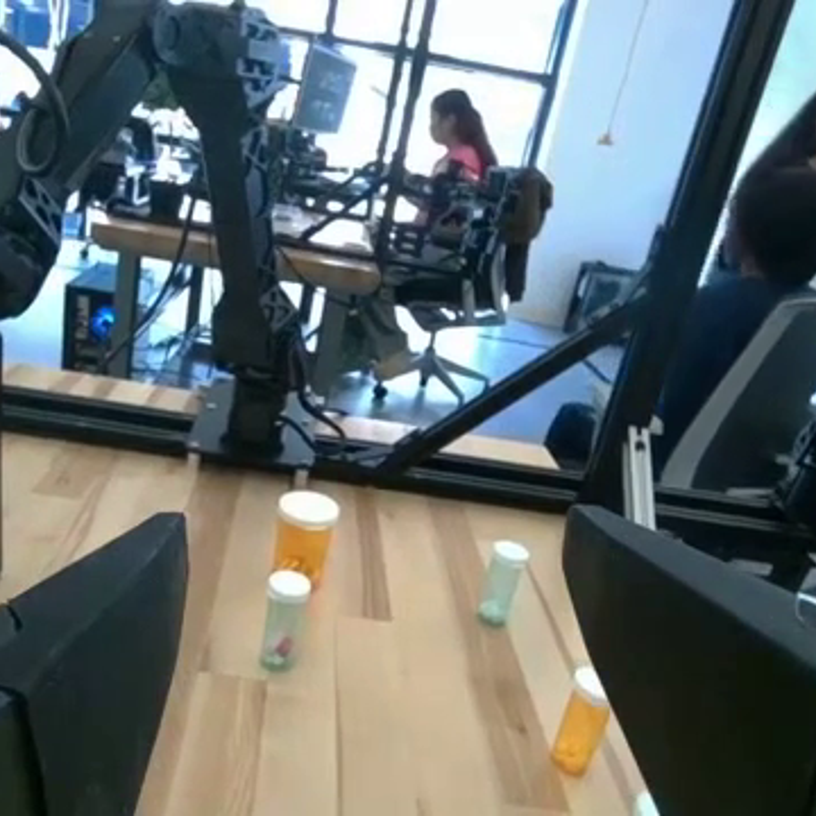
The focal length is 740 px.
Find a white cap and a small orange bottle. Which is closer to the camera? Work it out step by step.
White cap: at (309, 508), depth ~ 54.5 cm
Small orange bottle: at (585, 715), depth ~ 42.4 cm
Comparison: 42.4 < 54.5
Closer: small orange bottle
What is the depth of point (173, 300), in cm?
319.4
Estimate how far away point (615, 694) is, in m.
0.09
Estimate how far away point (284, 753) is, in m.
0.41
